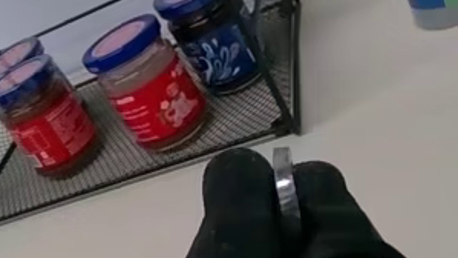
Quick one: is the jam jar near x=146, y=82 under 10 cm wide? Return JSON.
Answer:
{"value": true}
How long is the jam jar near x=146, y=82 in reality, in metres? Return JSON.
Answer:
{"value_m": 0.09}
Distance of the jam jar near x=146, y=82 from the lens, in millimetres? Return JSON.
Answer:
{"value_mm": 397}
